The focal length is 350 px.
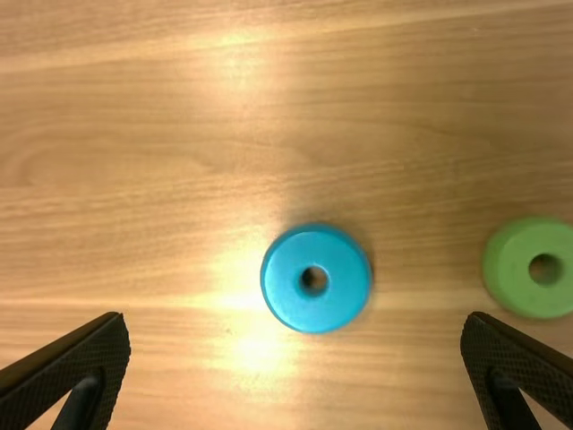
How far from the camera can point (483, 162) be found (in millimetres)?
197

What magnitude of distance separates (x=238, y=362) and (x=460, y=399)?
0.135 m

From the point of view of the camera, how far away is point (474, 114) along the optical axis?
0.197 m

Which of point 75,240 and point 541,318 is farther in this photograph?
point 75,240

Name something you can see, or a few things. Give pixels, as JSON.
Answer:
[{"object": "light blue ring", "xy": [315, 279]}]

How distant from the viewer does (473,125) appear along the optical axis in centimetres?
19.7

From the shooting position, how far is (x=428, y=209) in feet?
0.663

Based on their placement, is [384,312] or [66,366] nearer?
[66,366]

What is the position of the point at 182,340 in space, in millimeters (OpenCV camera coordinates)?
(-70, 83, 226)

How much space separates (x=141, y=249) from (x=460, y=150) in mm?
205

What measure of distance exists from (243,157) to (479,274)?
0.154 meters

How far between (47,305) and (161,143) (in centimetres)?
13.8

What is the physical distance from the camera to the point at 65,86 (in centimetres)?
22.9

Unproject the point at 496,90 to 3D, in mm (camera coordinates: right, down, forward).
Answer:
(116, -69, 195)

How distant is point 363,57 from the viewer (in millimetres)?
203

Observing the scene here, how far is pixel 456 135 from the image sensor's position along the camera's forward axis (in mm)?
199

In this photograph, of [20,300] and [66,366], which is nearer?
[66,366]

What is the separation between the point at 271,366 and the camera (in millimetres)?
218
